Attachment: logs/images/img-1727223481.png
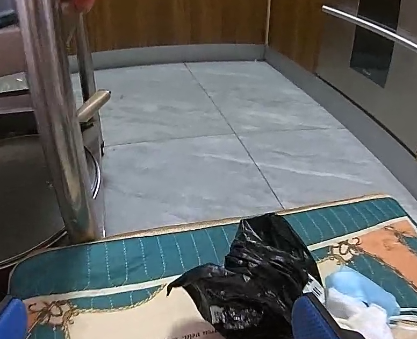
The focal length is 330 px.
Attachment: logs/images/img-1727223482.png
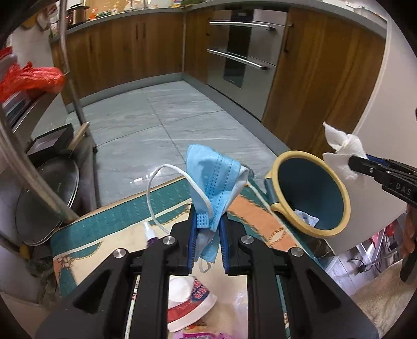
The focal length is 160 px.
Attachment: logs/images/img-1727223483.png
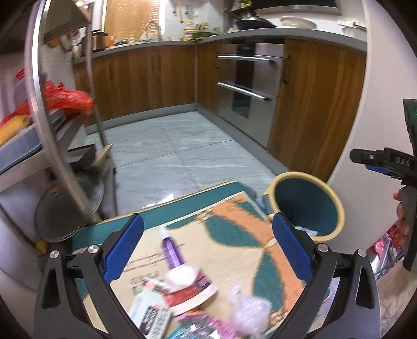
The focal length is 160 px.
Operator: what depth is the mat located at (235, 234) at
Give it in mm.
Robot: 341
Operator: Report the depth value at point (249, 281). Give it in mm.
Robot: 253
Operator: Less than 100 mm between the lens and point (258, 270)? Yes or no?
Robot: No
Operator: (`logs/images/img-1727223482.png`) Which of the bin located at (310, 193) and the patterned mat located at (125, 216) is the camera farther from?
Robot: bin
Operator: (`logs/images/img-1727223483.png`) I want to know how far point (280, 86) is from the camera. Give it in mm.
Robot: 640
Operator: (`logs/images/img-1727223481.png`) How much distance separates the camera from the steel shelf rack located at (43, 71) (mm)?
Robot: 225
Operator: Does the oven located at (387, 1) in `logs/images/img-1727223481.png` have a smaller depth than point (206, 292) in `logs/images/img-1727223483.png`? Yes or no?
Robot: No
